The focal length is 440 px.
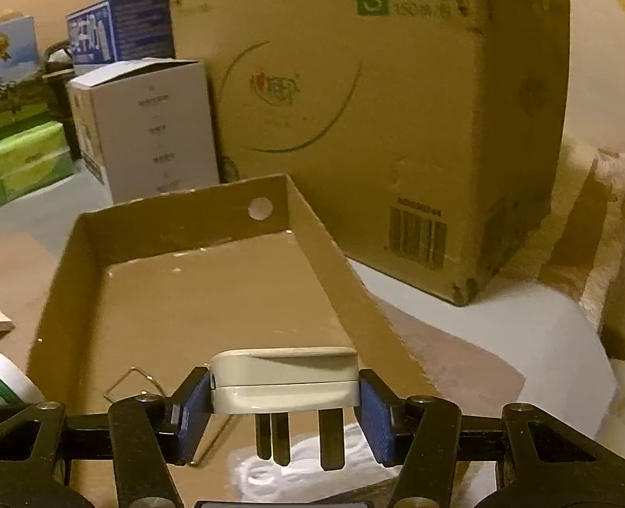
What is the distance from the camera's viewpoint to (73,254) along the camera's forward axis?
0.354 meters

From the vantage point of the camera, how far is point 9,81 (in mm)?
588

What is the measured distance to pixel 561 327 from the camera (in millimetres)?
331

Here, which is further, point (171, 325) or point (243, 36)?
point (243, 36)

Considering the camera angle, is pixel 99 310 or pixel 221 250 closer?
pixel 99 310

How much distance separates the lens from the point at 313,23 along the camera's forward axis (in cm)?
33.6

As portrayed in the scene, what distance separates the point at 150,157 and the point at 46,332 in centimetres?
25.1

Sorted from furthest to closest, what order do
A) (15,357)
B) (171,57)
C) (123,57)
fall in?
(171,57) → (123,57) → (15,357)

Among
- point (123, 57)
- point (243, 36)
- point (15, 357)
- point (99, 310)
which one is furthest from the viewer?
point (123, 57)

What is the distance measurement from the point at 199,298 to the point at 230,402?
27.5 centimetres

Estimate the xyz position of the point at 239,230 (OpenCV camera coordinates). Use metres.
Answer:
(-0.074, -0.024, 0.455)

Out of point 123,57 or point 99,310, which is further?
point 123,57

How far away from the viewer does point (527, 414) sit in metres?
0.083

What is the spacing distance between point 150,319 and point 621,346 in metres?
0.990

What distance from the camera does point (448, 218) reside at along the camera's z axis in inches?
13.13

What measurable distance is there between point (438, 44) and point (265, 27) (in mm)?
175

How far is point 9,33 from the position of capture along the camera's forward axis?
55.4 cm

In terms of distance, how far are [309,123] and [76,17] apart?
18.53 inches

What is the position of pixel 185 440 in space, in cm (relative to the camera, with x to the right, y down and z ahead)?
(-2.8, 4.2, 9.1)

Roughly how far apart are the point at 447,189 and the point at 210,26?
12.07 inches

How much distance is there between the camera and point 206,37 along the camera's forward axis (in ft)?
1.464

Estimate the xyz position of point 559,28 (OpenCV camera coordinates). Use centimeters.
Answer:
(24.8, -22.4, 35.9)

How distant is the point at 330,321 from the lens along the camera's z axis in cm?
34.8
